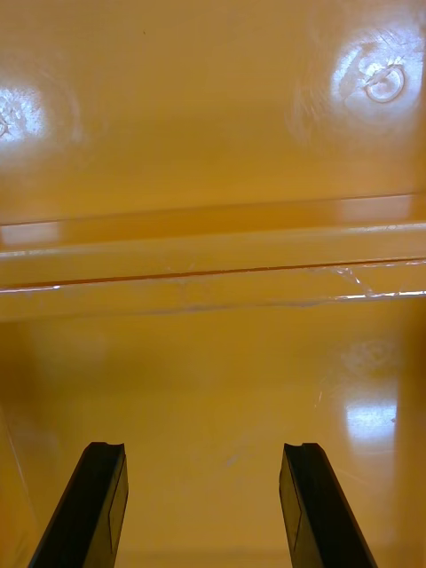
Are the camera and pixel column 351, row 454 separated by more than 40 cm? No.
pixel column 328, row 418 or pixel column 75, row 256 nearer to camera Pixel column 75, row 256.
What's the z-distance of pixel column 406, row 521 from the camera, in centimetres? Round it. 26 cm.
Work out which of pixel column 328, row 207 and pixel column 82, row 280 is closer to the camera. Pixel column 82, row 280.
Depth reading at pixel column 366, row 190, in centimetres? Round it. 19 cm.
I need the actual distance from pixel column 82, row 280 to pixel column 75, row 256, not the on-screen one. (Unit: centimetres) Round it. 1 cm.
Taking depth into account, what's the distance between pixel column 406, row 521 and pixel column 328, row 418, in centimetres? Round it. 11 cm.
